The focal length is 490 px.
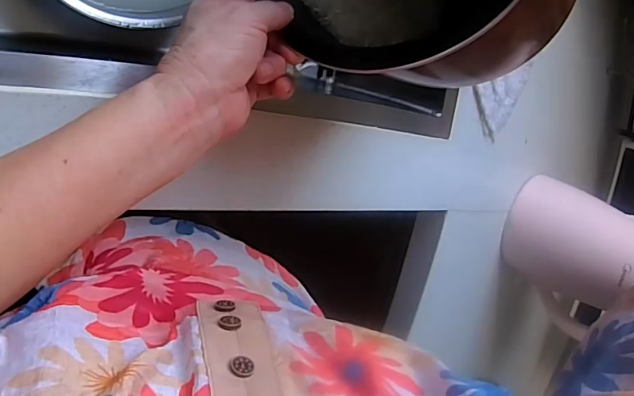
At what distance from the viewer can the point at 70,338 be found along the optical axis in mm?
192

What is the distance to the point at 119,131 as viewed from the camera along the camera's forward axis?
22.2cm

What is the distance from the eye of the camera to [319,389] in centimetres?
21.4

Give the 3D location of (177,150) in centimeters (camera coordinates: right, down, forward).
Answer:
(-7.2, -2.5, 24.7)

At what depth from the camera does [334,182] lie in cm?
45.8

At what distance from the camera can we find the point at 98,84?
0.303 m

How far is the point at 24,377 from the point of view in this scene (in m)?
0.162

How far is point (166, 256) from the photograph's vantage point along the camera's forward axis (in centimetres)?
32.7

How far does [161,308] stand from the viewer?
264 mm

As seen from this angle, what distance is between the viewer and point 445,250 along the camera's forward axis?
603 mm

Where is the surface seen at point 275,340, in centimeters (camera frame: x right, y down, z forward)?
(-1.9, 7.0, 23.2)

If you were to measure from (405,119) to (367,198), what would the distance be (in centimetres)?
8.9

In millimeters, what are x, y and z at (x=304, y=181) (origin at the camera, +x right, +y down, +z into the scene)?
(-11, -15, 436)
